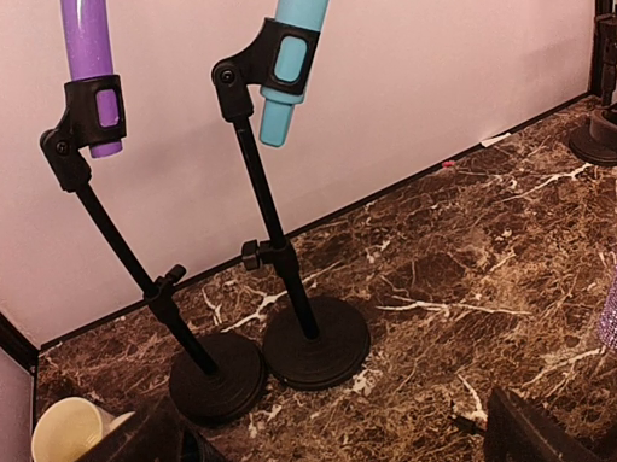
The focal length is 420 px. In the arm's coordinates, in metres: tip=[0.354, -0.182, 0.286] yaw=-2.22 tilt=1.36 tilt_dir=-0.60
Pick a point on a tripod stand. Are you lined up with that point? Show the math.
Tripod stand: at (219, 372)
Where the gripper would land if lowered vertically: below the picture
Error right in the picture: about -0.168 m
Error up in the picture: about 0.173 m
Picture right, in the arm's axes = (cos(yaw), sin(yaw)) = (cos(-2.22), sin(-2.22)) = (-0.605, -0.797)
Picture up, in the arm's axes = (-sin(yaw), cos(yaw)) = (0.797, -0.605)
Move = error right * picture right + error up * picture up = -0.168 * (-0.605, -0.797) + 0.173 * (0.797, -0.605) = (0.240, 0.029) m
Goal = tip + move = (0.354, -0.182) + (0.240, 0.029) = (0.594, -0.153) m
Distance to move = sqrt(0.240^2 + 0.029^2) = 0.242 m
Lined up (within 0.02 m)? 0.242 >= 0.02, so no
